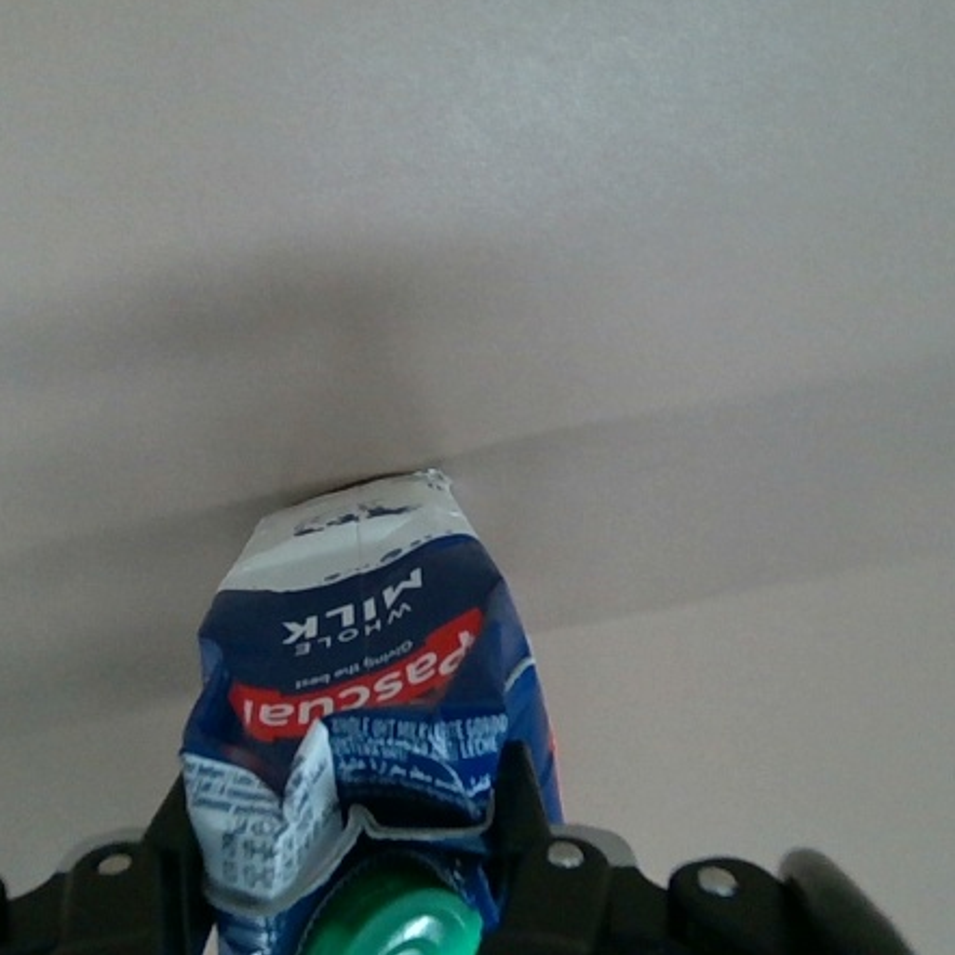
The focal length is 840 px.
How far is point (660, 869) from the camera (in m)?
0.365
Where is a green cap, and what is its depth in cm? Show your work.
Pixel: (394, 932)
Endpoints: (312, 924), (480, 924)
Span in the image = 480 - 312 = 168 px
Real span ≈ 2.8 cm
Depth = focal length × real span / span in the image = 840 × 2.8 / 168 = 14.0 cm
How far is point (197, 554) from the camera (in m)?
0.322
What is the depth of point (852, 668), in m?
0.335
